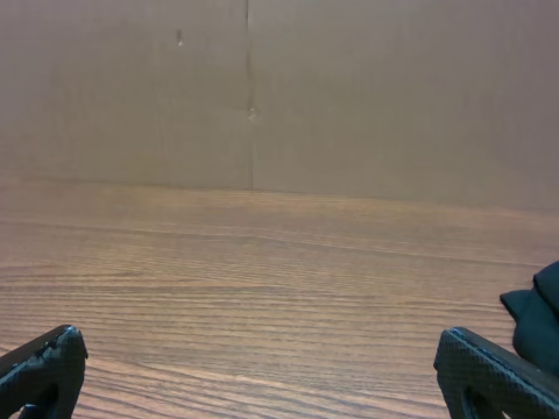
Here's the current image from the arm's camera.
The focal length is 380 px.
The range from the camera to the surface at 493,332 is 36.0 cm.
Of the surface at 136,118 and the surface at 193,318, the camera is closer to the surface at 193,318.
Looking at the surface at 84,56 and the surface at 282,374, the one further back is the surface at 84,56.
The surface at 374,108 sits 56.1 cm from the camera.
